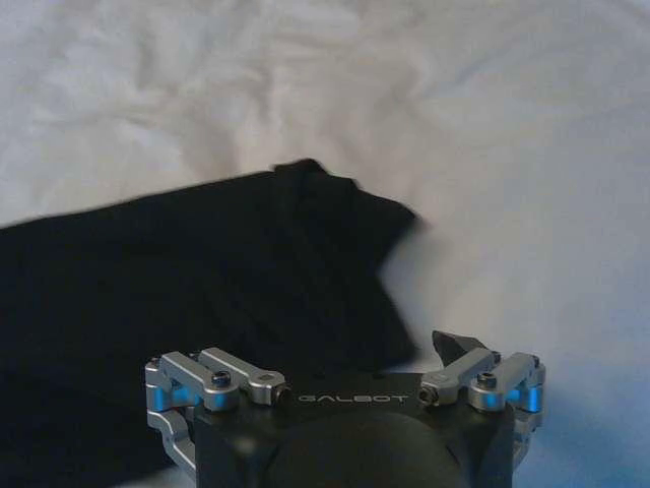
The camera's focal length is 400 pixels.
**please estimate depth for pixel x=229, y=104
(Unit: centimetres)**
39

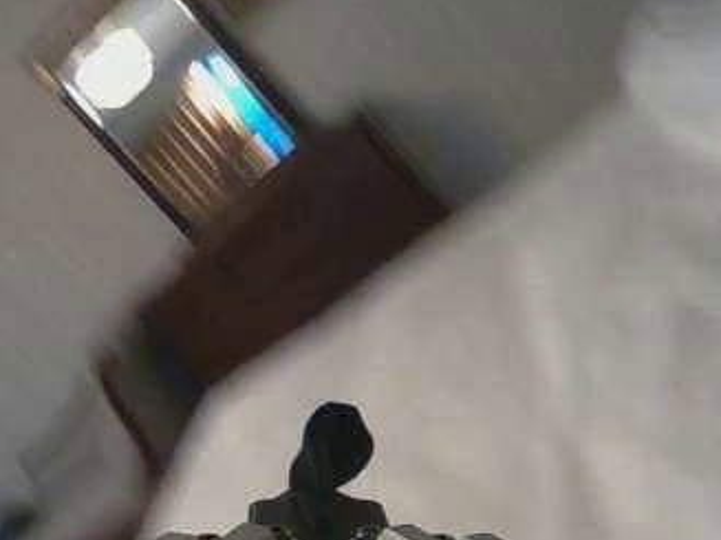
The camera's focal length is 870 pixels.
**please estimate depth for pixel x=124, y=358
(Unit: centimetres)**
312

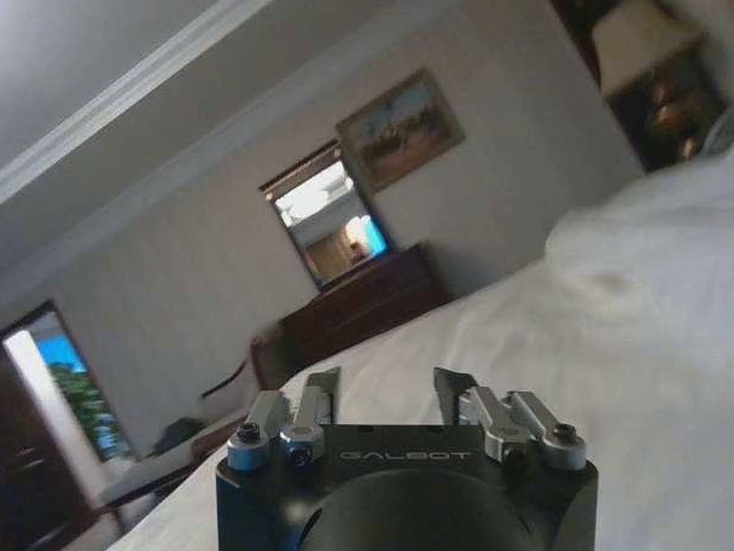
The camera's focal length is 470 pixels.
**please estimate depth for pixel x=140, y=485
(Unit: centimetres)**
339

